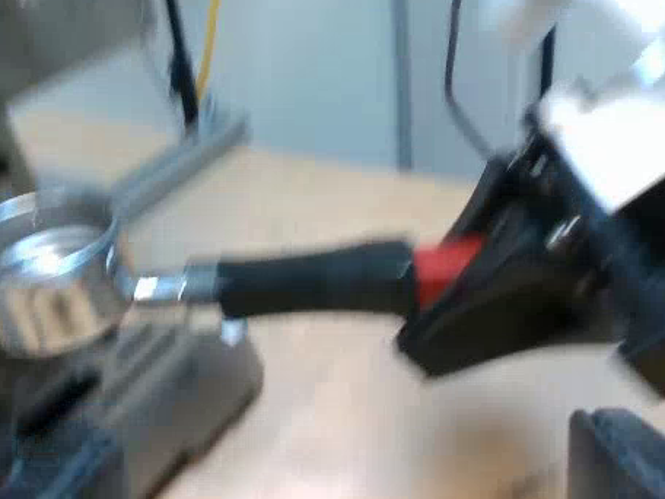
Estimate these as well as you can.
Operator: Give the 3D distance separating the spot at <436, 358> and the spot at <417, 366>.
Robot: ~8 millimeters
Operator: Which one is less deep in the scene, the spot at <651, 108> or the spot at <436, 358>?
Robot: Going with the spot at <651, 108>.
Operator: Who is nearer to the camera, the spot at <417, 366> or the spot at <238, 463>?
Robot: The spot at <417, 366> is closer.
